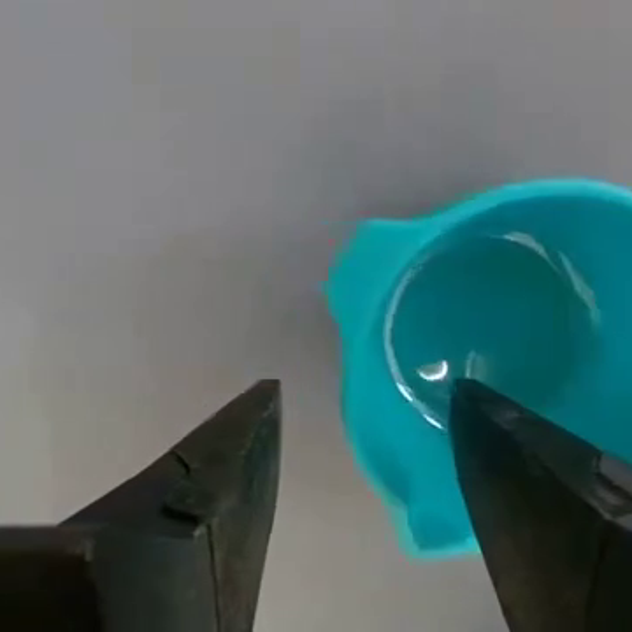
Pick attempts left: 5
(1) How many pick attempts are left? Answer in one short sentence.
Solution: There are 5 pick attempts left.
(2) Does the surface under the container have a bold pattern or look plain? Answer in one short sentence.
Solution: The surface looks plain, with no bold pattern.
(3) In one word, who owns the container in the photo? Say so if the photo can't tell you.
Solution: Unknown
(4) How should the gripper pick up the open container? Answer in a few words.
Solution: Pinch its rim gently.
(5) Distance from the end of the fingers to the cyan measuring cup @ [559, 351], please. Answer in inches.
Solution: 2.3
